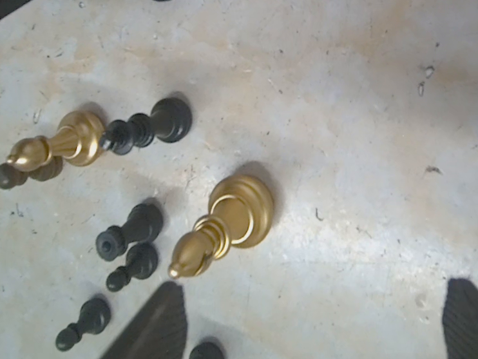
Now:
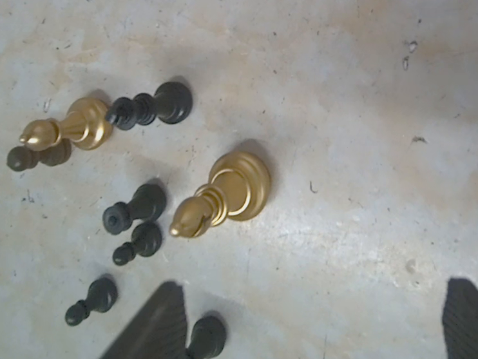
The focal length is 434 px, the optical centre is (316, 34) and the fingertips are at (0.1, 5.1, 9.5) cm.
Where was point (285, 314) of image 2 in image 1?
[286, 344]
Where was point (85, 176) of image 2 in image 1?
[77, 191]
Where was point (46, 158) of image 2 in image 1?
[36, 174]
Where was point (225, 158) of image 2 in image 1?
[226, 182]
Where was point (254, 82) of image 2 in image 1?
[258, 102]
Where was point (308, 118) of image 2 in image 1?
[316, 142]
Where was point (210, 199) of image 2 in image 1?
[211, 232]
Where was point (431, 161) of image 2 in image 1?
[445, 193]
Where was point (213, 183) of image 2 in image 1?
[214, 213]
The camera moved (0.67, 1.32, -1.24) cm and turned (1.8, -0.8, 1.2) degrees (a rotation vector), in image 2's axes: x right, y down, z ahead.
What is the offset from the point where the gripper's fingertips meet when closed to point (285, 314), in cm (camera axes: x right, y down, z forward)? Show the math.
In image 1: (286, 344)
Lens distortion: small
Corrected for the turn = (286, 344) rotated by (-1.8, 0.8, -1.2) degrees = (298, 365)
Disparity in y = 365 − 314 = 51 px
Pixels from centre = 365 − 34 = 331 px
Depth = (focal length × move down − pixels from centre × move ahead) ÷ disparity = (434 × 1.32 − 331 × (-1.24)) ÷ 51 = (572.88 − (-410.44)) ÷ 51 = 983.32 ÷ 51 = 19.3 cm
Right of the camera ≈ -1.4 cm
Down from the camera ≈ 11.6 cm
Offset = (right, down, depth) − fingertips = (-1.4, 11.6, 19.3) − (0.1, 5.1, 9.5) = (-1.5, 6.5, 9.8) cm
Would closing now pinch that exact spot? no
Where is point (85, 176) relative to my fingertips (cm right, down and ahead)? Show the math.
In image 1: (77, 191)
Lens distortion: small
Corrected for the turn = (77, 191) rotated by (-1.8, 0.8, -1.2) degrees = (85, 210)
Disparity in y = 210 − 176 = 34 px
Pixels from centre = 210 − 34 = 176 px
Depth = (focal length × move down − pixels from centre × move ahead) ÷ disparity = (434 × 1.32 − 176 × (-1.24)) ÷ 34 = (572.88 − (-218.24)) ÷ 34 = 791.12 ÷ 34 = 23.3 cm
Right of the camera ≈ -12.4 cm
Down from the camera ≈ 7.1 cm
Offset = (right, down, depth) − fingertips = (-12.4, 7.1, 23.3) − (0.1, 5.1, 9.5) = (-12.5, 2.0, 13.8) cm
Would closing now pinch that exact spot? no
